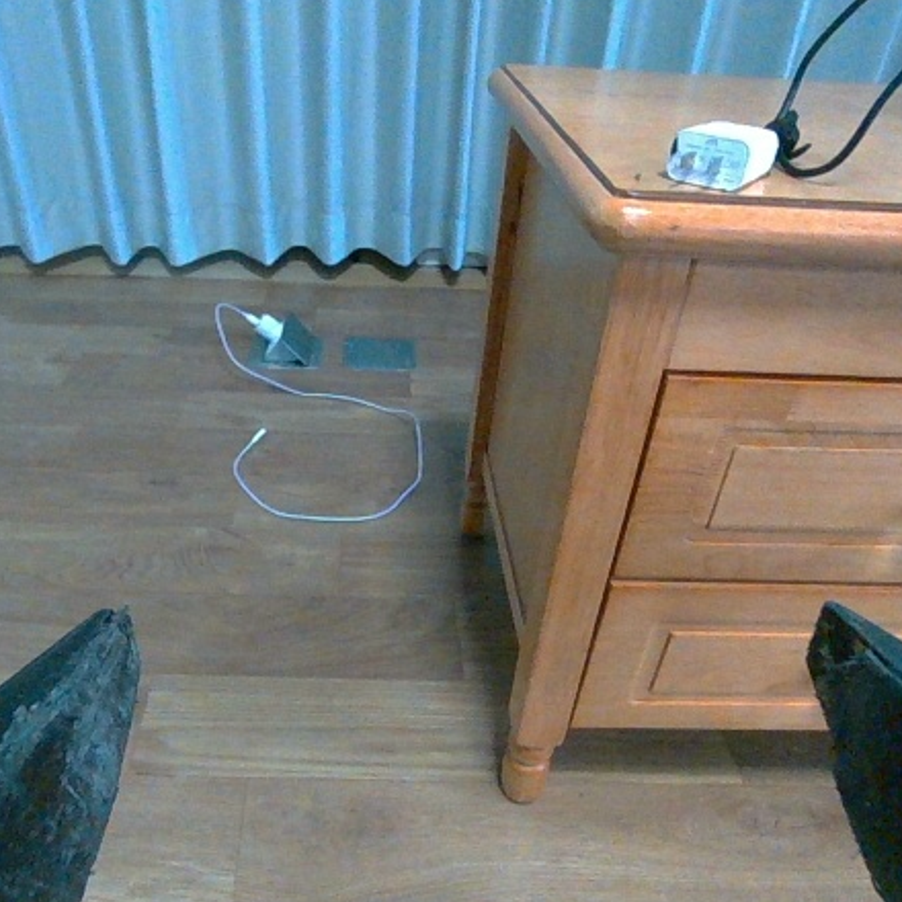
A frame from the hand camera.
The side offset from the fingertips to the drawer at (775, 478) works out to 8.9 inches to the right.
